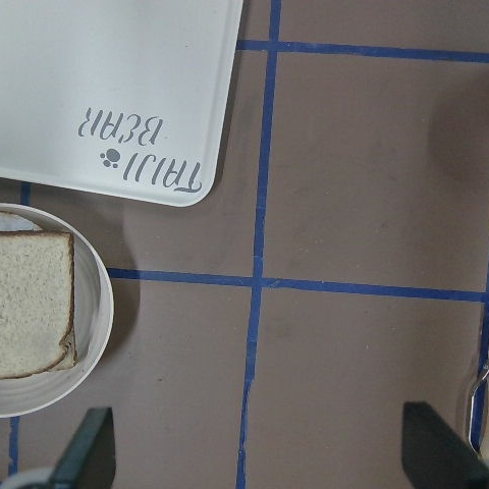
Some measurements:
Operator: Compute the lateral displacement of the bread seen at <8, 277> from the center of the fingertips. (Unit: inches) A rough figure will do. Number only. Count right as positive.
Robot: -8
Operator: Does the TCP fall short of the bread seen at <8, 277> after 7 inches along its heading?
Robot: yes
